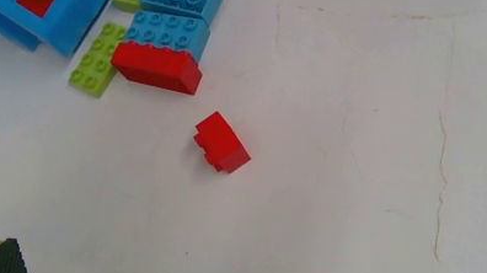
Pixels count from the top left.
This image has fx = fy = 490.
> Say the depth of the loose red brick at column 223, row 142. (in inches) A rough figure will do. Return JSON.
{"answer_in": 13}
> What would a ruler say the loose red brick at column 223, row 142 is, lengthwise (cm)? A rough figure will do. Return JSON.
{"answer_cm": 4}
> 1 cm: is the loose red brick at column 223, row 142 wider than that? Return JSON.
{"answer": true}
